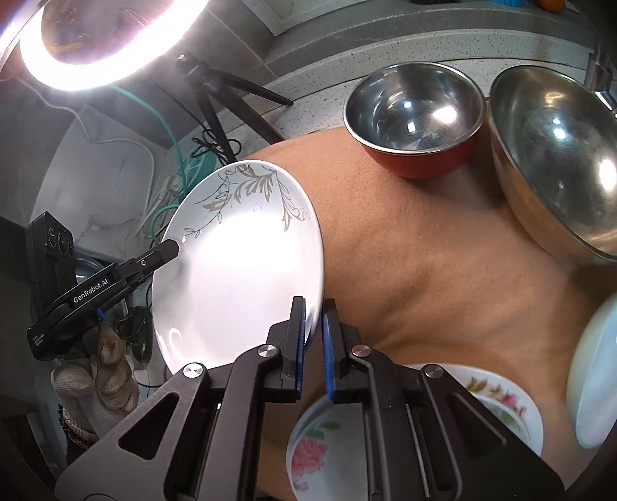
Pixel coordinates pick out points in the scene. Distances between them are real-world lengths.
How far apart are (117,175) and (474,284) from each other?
2.010 ft

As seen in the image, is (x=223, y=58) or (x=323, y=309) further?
(x=223, y=58)

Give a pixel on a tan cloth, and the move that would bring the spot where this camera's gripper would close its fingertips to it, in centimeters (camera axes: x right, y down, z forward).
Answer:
(444,269), offset (9.4, -1.8, 1.9)

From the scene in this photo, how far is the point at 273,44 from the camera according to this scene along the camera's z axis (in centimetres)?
30.1

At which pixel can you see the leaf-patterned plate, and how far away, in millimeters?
(238, 262), 179 millimeters

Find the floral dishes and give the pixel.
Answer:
(501, 400)

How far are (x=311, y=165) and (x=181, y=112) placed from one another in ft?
1.155

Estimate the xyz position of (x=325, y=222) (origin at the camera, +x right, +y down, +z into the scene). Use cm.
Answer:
(1.4, -1.9, 21.1)

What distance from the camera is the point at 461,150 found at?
11.9cm

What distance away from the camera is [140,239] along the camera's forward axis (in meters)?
0.427

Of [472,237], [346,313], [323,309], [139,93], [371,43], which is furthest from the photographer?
[139,93]

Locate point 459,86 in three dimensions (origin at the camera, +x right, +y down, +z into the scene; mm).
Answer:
(117, -123, 127)

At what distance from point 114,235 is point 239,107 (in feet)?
1.257

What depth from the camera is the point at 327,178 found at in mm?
224

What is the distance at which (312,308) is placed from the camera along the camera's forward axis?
0.111m

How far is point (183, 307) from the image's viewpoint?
0.190 m

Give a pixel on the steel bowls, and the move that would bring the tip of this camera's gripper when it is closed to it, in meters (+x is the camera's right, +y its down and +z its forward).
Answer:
[414, 101], offset (0.091, -0.161, 0.038)

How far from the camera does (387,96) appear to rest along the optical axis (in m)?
0.171

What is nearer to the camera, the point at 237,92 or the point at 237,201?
the point at 237,201

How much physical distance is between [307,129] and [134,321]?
1.788 ft

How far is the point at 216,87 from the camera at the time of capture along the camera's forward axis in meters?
0.213
